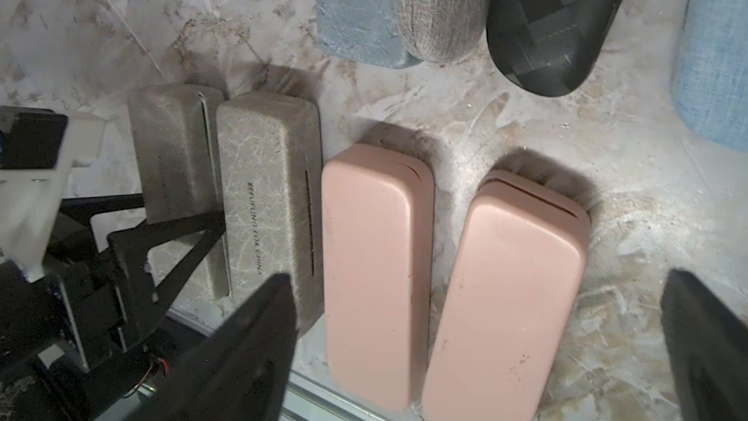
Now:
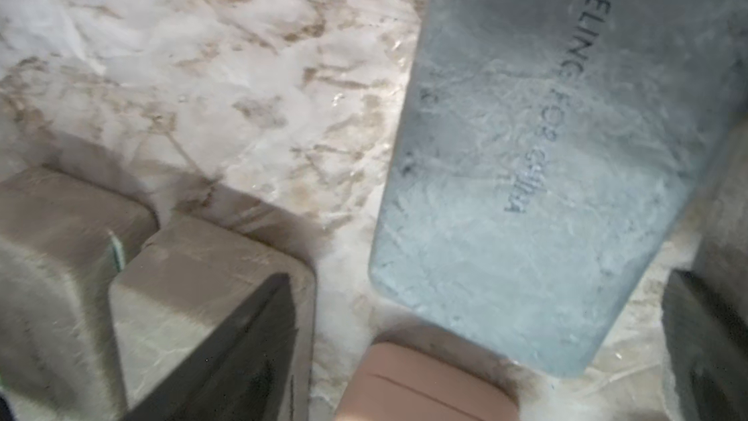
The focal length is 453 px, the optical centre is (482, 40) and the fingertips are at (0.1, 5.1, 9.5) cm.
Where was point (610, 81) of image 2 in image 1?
out of view
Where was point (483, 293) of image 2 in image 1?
[357, 24]
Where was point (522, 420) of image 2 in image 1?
[437, 181]
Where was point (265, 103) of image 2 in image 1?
[286, 4]
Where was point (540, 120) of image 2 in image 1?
out of view
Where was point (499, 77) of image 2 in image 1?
out of view
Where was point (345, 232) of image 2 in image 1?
[328, 72]
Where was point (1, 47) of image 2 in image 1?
[177, 19]
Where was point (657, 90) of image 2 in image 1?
out of view
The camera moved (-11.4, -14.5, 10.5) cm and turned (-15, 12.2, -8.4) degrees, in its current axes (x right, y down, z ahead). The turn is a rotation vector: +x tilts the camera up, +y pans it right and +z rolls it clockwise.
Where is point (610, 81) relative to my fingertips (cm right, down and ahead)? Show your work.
In image 1: out of view, so can't triangulate
Depth: about 8.7 cm
Right of the camera = (x - centre x) * depth / focal length = (610 - 482) * 8.7 / 453 = 2.5 cm
Down from the camera = (y - centre y) * depth / focal length = (81 - 40) * 8.7 / 453 = 0.8 cm
From the fingertips = (right, down, depth) - fingertips = (2.5, 0.8, 8.7) - (0.1, 5.1, 9.5) = (2.4, -4.3, -0.8) cm
Between the fingers? no
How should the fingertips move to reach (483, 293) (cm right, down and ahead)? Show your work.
In image 1: (357, 24)
Lens distortion: small
Without the rotation = (357, 24) rotated by (15, -12.2, 8.4) degrees = (248, -135)
Disparity in y = -135 - 293 = -428 px
Pixels from centre = -135 - 40 = -175 px
Depth = (focal length * move down - pixels from centre * move ahead) / disparity = (453 * (-14.5) - (-175) * 10.5) / (-428) = (-6568.5 - (-1837.5)) / (-428) = -4731 / (-428) = 11.1 cm
Right of the camera: about 0.0 cm
Down from the camera: about 5.8 cm
From the fingertips = (right, down, depth) - fingertips = (0.0, 5.8, 11.1) - (0.1, 5.1, 9.5) = (-0.1, 0.7, 1.6) cm
Between the fingers? maybe
